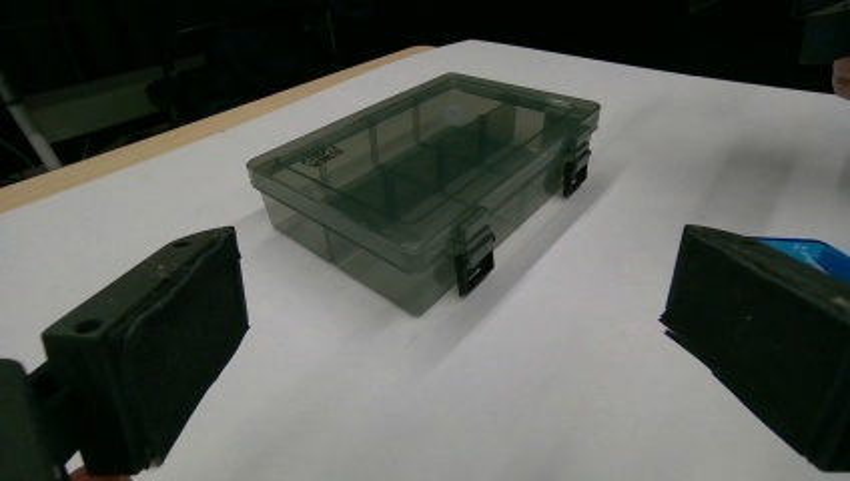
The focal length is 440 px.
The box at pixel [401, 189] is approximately 20.2 cm in width.
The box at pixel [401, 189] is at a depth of 26.8 cm.
